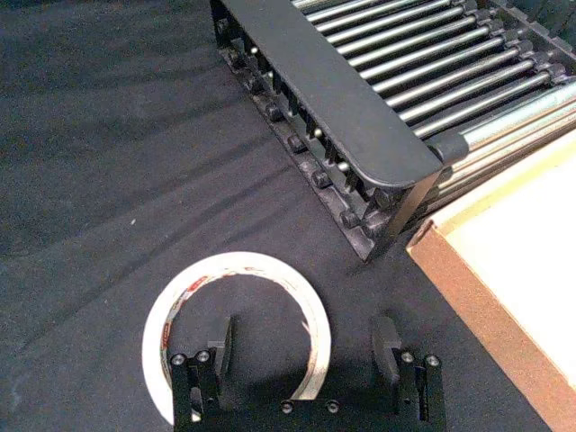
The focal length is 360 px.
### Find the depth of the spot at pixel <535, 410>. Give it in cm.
Somewhere near 17.0 cm.

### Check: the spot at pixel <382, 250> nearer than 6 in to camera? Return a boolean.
False

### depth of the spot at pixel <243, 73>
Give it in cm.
About 28.0 cm.

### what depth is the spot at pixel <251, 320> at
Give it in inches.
It's 7.5 in away.

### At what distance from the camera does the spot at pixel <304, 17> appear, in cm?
Maybe 17.7 cm.

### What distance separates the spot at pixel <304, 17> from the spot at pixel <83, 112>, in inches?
My estimate is 7.3 in.

